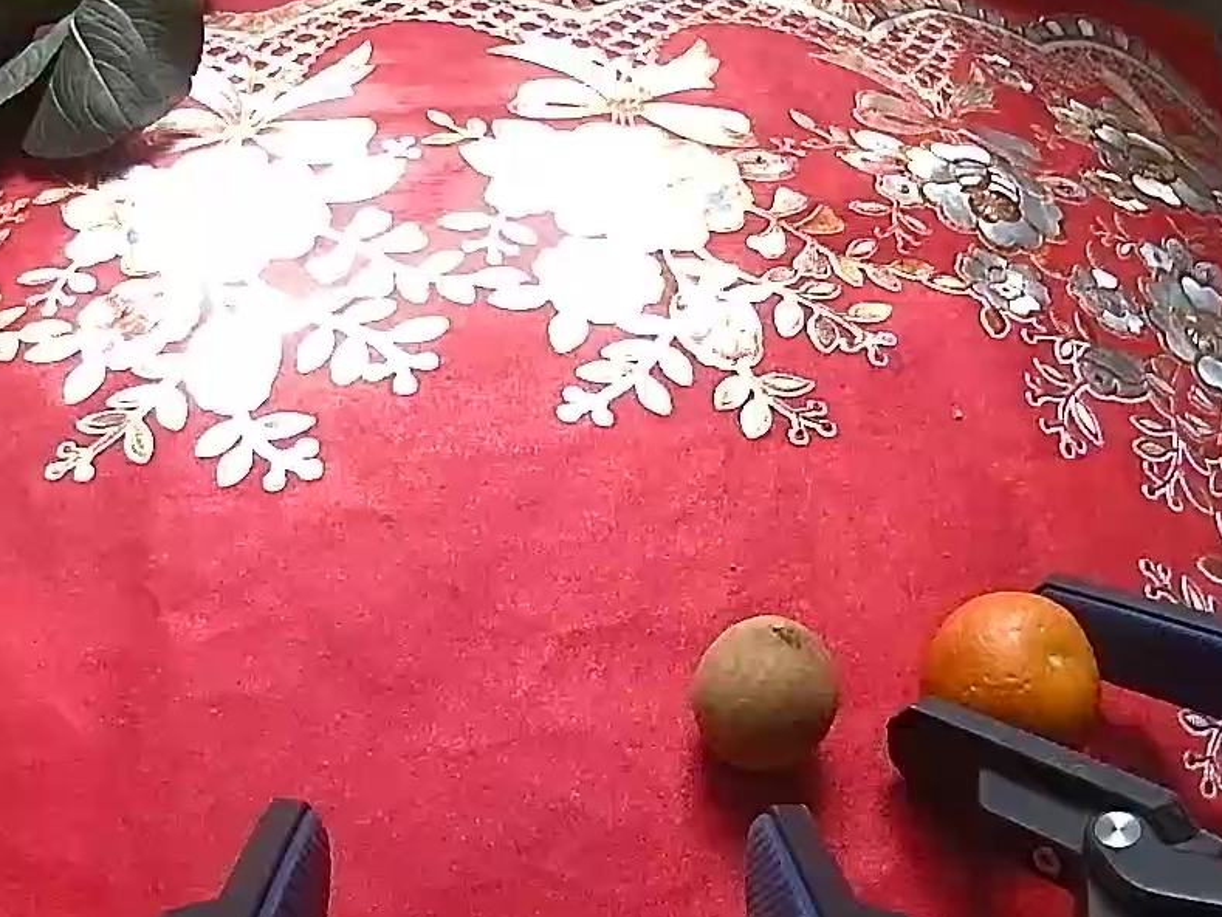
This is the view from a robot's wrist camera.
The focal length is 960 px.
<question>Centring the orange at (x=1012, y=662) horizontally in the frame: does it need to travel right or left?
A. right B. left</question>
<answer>B.</answer>
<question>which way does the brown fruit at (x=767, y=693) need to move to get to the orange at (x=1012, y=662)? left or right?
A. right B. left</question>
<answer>A.</answer>
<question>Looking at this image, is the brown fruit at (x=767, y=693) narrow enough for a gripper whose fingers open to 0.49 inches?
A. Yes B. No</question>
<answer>B.</answer>
